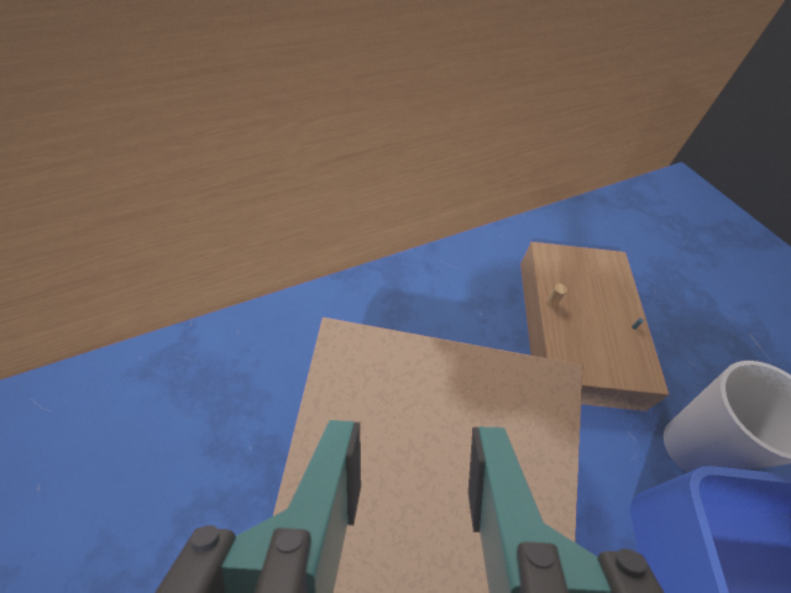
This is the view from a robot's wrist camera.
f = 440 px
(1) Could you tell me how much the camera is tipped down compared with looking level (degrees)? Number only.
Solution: 54
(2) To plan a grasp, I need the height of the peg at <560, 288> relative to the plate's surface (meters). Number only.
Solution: 0.02
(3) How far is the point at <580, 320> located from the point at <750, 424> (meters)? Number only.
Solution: 0.14
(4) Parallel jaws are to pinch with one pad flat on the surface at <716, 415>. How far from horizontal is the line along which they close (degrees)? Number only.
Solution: 7
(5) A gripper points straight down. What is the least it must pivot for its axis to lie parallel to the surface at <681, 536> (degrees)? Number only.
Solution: 0
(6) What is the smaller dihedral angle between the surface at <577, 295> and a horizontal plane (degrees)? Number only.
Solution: 0
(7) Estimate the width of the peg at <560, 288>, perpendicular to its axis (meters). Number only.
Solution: 0.01
